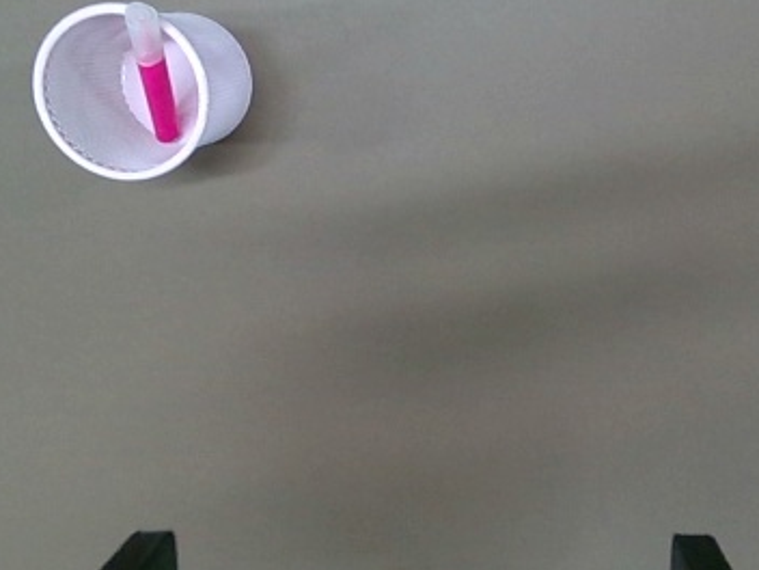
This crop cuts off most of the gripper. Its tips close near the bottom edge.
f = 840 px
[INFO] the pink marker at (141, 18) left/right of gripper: left
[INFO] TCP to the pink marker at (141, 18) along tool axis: 9.9 inches
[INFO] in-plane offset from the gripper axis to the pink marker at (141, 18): 6.1 inches left / 5.7 inches up
